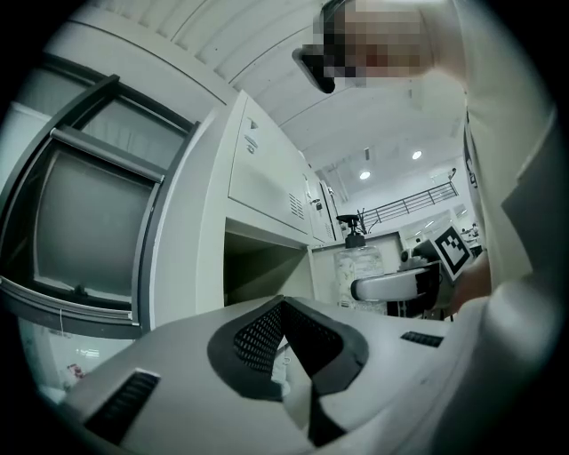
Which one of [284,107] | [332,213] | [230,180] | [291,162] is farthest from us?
[284,107]

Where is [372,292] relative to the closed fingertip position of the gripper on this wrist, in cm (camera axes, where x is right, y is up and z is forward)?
(8.9, -1.9, 1.5)

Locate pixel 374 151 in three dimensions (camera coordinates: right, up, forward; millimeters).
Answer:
(3233, 2737, 3928)

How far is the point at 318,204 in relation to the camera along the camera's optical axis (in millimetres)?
447

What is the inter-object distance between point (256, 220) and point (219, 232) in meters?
0.072

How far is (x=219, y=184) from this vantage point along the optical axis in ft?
0.545

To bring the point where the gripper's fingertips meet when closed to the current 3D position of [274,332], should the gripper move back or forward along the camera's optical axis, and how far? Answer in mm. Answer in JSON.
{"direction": "back", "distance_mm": 28}

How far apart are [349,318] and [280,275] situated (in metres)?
0.358

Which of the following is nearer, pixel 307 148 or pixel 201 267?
pixel 201 267

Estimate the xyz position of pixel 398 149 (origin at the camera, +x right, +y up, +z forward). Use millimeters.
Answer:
(4131, 2825, 3595)

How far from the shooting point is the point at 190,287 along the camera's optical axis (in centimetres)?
11.2

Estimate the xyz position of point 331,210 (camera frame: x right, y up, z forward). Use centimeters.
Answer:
(25.5, 9.5, 71.5)

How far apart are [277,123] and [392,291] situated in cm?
179.4

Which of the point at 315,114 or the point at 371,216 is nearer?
the point at 315,114

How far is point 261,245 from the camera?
1.381 feet

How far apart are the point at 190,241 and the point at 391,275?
23.3 centimetres

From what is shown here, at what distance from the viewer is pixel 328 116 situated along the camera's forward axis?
1268mm

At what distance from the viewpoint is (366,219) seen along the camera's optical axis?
5839mm

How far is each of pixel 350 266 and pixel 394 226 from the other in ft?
22.780

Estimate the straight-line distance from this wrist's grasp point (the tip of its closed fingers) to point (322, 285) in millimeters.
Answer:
245

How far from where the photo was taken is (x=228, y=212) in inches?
6.58

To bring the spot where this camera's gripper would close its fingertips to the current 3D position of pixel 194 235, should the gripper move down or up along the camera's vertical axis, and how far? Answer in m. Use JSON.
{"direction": "up", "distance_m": 0.044}

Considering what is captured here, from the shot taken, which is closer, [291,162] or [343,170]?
[291,162]

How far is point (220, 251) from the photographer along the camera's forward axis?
0.142 metres

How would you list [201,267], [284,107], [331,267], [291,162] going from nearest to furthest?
[201,267] < [331,267] < [291,162] < [284,107]

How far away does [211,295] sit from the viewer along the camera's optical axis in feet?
0.379

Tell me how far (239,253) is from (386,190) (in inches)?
282.30
